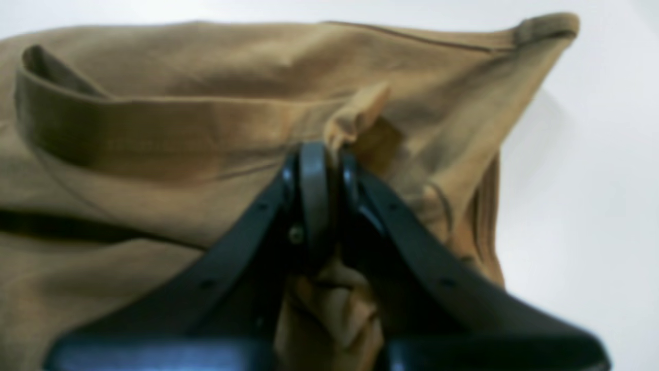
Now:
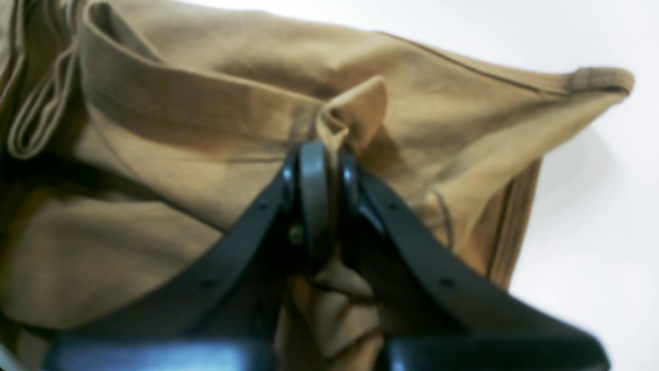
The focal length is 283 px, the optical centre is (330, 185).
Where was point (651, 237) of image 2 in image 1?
[543, 195]
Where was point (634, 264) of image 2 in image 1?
[527, 222]
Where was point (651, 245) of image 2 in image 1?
[543, 203]
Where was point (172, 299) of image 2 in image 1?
on the gripper
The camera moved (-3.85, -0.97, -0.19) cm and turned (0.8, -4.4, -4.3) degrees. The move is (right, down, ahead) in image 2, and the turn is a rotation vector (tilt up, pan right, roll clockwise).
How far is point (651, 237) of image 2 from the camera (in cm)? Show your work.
In image 1: (543, 195)
Lens distortion: too large to triangulate
Estimated depth ~ 13.2 cm
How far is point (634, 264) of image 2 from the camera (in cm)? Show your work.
In image 1: (527, 222)
Lens distortion: small
Corrected for the turn = (527, 222) rotated by (-0.8, 4.4, 4.3) degrees = (558, 245)
Disparity in x = 558 - 634 = -76 px
Pixels from centre = 558 - 330 = 228 px
Depth = (focal length * move right - pixels from centre * move ahead) / disparity = (283 * (-3.85) - 228 * (-0.19)) / (-76) = (-1089.55 - (-43.32)) / (-76) = -1046.23 / (-76) = 13.8 cm
